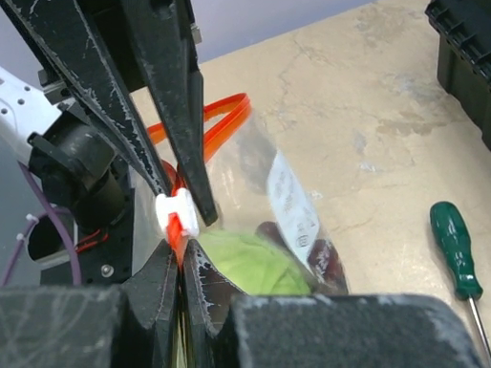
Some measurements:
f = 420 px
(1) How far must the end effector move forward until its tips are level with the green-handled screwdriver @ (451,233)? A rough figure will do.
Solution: 0.12 m
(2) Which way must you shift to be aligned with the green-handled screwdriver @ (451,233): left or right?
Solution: right
